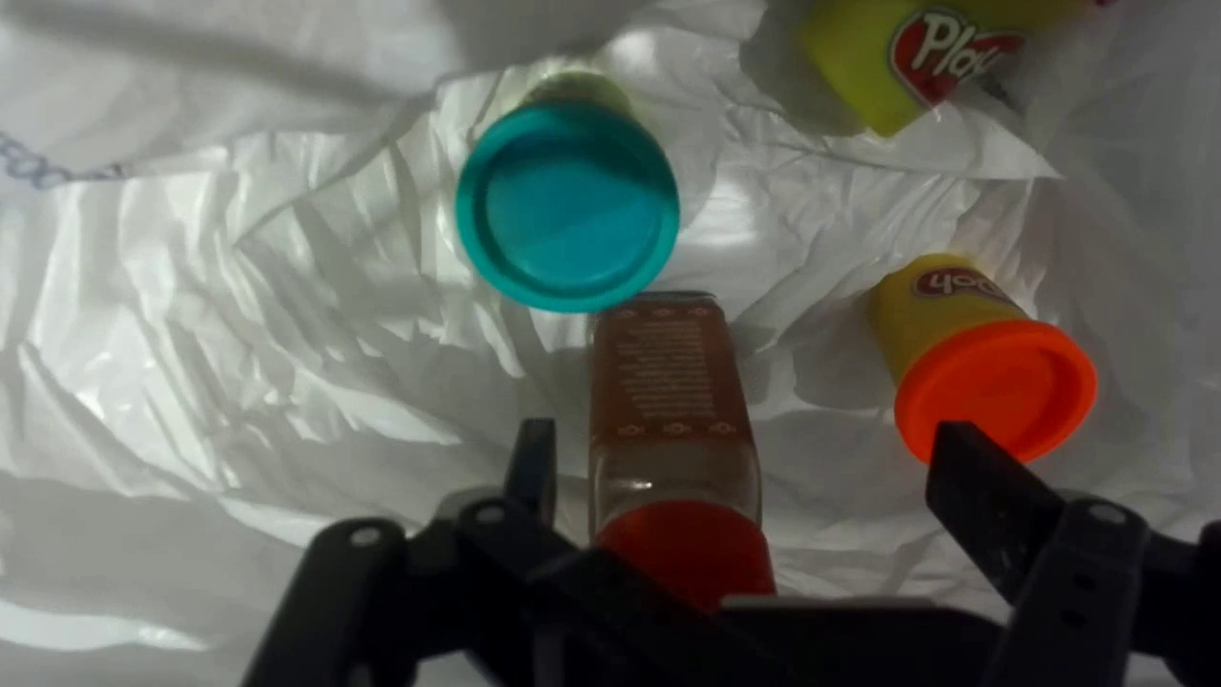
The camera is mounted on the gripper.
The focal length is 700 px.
the teal-lidded tub located at (569, 204)_width = 5 centimeters
farther from camera (the teal-lidded tub located at (569, 204) vs the orange-lidded tub located at (996, 387)) = the orange-lidded tub
nearest pick (the red-capped jar, the yellow tub located at (858, 56)) = the yellow tub
